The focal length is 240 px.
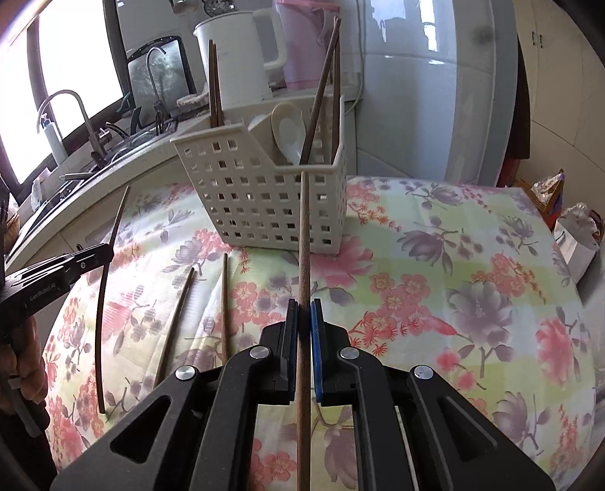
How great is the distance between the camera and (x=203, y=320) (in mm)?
215

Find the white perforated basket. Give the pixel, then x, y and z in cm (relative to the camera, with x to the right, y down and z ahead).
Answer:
(240,195), at (-5.8, -4.7, 21.2)

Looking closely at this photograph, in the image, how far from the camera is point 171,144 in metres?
0.414

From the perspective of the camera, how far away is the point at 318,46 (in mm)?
473

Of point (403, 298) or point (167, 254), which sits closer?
point (403, 298)

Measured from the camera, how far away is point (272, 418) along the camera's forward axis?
0.473 feet

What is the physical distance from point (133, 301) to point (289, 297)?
0.209 m

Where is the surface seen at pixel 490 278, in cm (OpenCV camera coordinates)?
(20.2, 3.4, 19.3)

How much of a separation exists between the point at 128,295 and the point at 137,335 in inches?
2.85

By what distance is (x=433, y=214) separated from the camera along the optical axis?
0.271 meters

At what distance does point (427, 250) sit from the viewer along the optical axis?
0.769ft

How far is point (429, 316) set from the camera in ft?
0.602

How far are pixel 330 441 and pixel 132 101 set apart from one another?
1130 millimetres

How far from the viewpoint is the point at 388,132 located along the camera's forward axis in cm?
52.6

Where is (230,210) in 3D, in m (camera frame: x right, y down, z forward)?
(-0.073, -0.036, 0.231)

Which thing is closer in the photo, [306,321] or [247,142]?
[306,321]

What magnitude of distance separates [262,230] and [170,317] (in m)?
0.141

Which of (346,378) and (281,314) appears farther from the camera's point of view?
(281,314)
